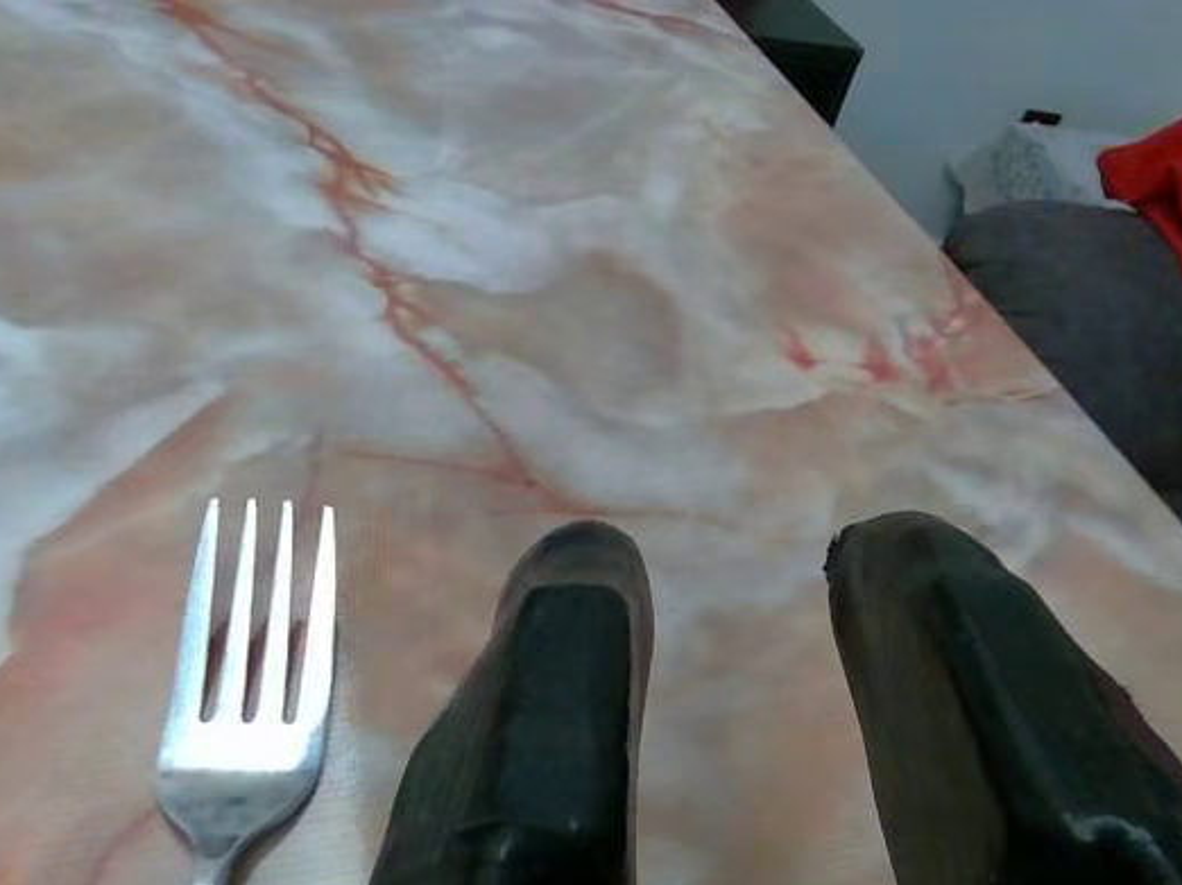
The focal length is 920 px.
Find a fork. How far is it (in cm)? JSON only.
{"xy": [236, 750], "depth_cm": 13.8}
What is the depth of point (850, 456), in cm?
22.3
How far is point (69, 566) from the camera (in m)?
0.156
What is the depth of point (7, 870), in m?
0.122
